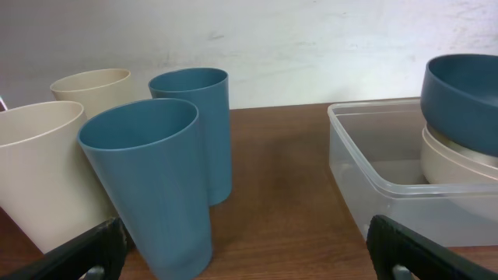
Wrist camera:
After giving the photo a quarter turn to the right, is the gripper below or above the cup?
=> below
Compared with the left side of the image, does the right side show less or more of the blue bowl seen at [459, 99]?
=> more
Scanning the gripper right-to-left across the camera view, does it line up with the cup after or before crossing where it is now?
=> after
